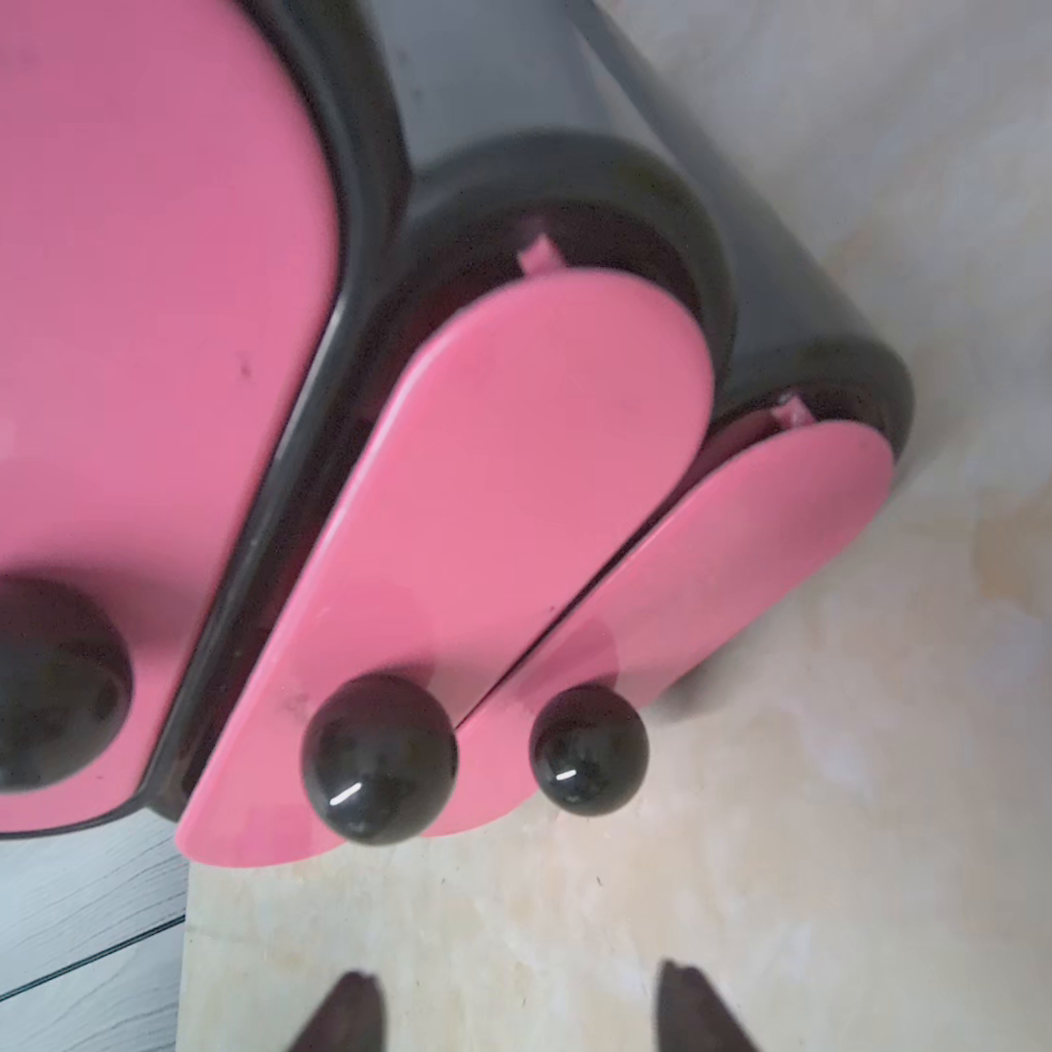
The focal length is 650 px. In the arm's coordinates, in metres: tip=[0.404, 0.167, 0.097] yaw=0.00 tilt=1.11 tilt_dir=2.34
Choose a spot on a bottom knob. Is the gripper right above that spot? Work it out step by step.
Bottom knob: at (377, 737)
Going straight down, the gripper lands at: (830, 911)
Error right in the picture ≈ -0.024 m
Error up in the picture ≈ 0.032 m
Picture right, in the arm's axes = (cos(yaw), sin(yaw)) = (cos(0.00), sin(0.00)) = (1.000, 0.000)
Picture up, in the arm's axes = (-sin(yaw), cos(yaw)) = (0.000, 1.000)
Move = error right × picture right + error up × picture up = -0.024 × (1.000, 0.000) + 0.032 × (0.000, 1.000) = (-0.024, 0.032) m
New position = tip + move = (0.404, 0.167) + (-0.024, 0.032) = (0.380, 0.199) m
Length of the move = √((-0.024)² + 0.032²) = 0.040 m
Lined up (within 0.02 m)? 0.040 ≥ 0.02, so no
